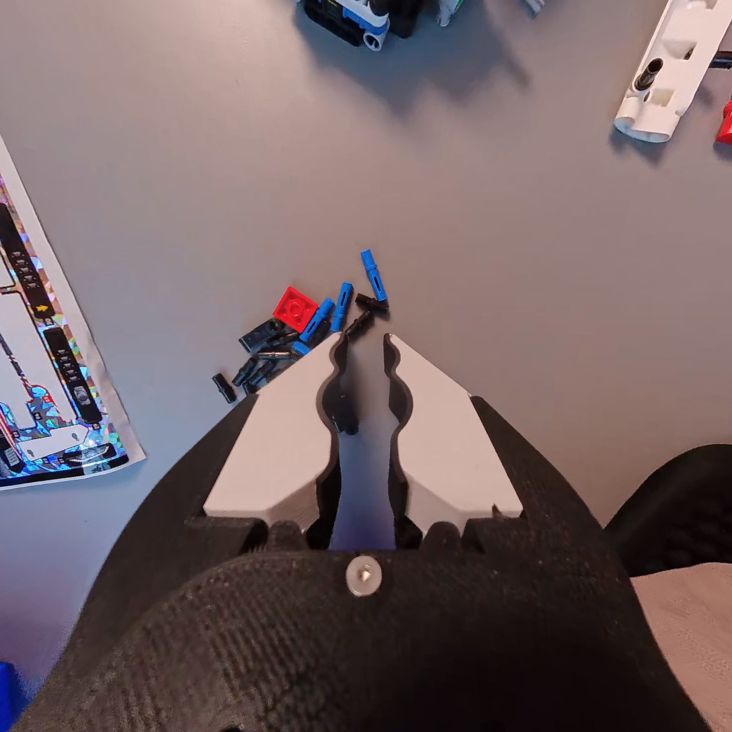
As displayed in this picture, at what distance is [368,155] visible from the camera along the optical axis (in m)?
0.133

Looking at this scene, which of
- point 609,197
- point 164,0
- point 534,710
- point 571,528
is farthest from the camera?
point 609,197

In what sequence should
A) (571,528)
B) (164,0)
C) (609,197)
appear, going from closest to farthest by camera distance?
(571,528) < (164,0) < (609,197)

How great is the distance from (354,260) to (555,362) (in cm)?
11.7

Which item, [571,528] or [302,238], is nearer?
[571,528]

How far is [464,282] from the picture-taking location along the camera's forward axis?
14.9cm

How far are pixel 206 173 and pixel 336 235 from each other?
0.198 ft

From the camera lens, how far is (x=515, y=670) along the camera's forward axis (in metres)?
0.041

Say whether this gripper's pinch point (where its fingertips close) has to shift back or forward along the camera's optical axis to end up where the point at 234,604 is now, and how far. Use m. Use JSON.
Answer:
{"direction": "back", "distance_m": 0.106}

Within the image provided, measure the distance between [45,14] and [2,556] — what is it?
27.4cm

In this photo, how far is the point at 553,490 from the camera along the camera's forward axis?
6.8 centimetres

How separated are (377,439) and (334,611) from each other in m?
0.127

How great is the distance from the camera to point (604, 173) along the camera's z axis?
138 mm

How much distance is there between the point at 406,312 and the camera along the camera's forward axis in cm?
15.3

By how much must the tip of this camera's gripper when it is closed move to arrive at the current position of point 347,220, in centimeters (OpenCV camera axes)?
(-0.8, -5.2, -1.3)

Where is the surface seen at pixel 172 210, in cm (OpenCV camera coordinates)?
(-8.5, -6.9, 13.5)

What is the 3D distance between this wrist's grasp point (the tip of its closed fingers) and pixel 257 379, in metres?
0.058

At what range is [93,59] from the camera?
0.390 feet

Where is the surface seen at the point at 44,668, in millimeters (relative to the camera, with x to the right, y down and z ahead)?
(-223, 209, 213)

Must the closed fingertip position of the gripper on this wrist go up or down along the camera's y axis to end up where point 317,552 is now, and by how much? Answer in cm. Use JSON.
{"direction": "down", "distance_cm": 4.7}

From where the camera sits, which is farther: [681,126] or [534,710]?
[681,126]

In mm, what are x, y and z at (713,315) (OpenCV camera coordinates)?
(179, -26, 158)

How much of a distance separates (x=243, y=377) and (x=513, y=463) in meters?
0.127

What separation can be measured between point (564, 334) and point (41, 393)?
265 millimetres

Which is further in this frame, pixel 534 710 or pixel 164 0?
pixel 164 0

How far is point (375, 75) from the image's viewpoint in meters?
0.124

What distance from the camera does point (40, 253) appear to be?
0.450 ft
